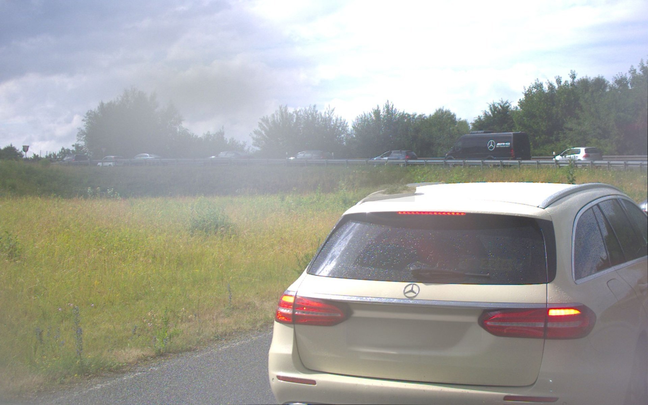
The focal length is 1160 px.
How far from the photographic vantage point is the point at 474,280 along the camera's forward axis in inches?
210

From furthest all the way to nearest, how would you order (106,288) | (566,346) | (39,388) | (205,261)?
1. (205,261)
2. (106,288)
3. (39,388)
4. (566,346)

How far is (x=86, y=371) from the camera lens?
894cm

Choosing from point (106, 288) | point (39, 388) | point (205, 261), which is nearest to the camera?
point (39, 388)

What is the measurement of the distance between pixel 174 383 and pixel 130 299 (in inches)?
245

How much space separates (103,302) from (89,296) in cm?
18

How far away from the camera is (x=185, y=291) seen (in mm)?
15402

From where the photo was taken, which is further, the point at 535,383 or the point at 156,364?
the point at 156,364

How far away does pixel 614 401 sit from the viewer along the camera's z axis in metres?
5.43

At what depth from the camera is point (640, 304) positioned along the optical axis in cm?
533

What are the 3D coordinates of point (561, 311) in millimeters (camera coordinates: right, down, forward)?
(1098, 517, 5310)

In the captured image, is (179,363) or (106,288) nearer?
(179,363)

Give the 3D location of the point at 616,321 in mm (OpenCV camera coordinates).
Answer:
(1422, 589, 5578)

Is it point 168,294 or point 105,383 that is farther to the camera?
point 168,294

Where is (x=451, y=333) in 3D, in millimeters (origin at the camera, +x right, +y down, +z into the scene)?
(612, 635, 5482)

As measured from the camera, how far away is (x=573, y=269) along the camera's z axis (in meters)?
5.55

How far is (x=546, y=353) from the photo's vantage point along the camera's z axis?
17.2 feet

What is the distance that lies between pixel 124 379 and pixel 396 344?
394cm

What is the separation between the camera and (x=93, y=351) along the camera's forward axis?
35.3ft

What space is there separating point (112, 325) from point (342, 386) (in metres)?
7.23

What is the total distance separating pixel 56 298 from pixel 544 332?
10.1 m

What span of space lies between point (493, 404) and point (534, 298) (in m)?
0.52

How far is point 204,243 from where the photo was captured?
22.0 m
